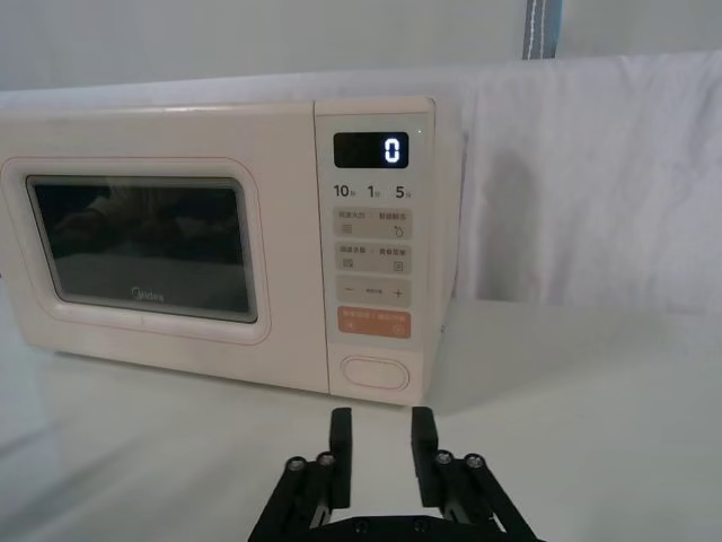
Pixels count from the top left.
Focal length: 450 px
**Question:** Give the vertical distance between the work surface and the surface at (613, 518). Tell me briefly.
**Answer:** Relative to the work surface, the height of the surface at (613, 518) is 0 mm.

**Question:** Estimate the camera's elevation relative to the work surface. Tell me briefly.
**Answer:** The camera is 246 mm above the work surface.

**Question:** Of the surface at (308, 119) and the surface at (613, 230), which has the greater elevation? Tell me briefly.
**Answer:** Of the surface at (308, 119) and the surface at (613, 230), the surface at (308, 119) is higher.

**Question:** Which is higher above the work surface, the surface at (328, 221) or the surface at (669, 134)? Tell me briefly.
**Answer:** Of the surface at (328, 221) and the surface at (669, 134), the surface at (669, 134) is higher.

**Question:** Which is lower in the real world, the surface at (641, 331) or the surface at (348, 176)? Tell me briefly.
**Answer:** Of the surface at (641, 331) and the surface at (348, 176), the surface at (641, 331) is lower.

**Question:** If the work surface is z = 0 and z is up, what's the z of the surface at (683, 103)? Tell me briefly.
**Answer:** Measured up from the work surface, the surface at (683, 103) is at 247 mm.

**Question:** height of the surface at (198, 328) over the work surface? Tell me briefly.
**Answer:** Measured up from the work surface, the surface at (198, 328) is at 61 mm.

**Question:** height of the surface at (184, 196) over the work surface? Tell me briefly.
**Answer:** Measured up from the work surface, the surface at (184, 196) is at 181 mm.

